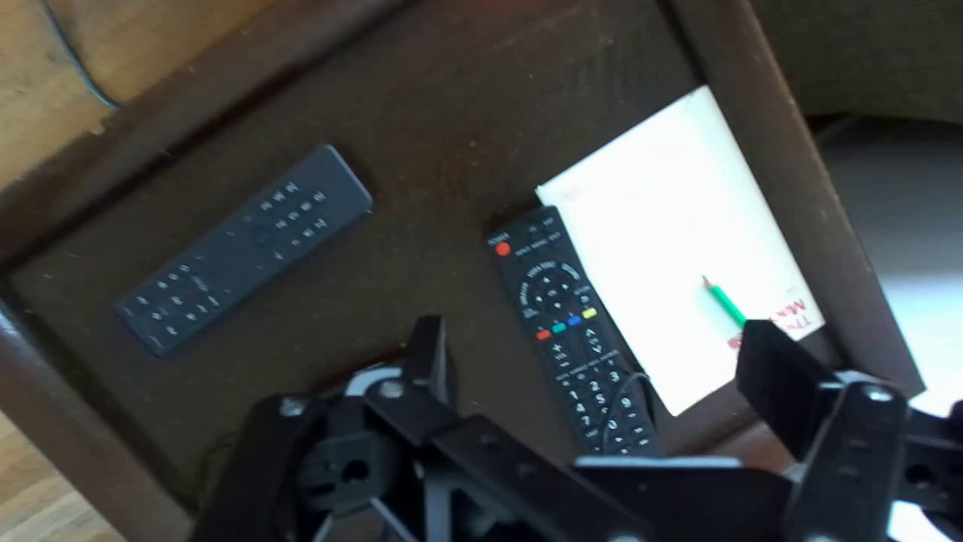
(1) If the image is rotated 180 degrees, which side of the black remote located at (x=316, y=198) does the white booklet end up on: right or left?
Solution: left
(2) If the black remote drifted to the right in the image and the white booklet didn't move, would the two get closer horizontally?
Solution: yes
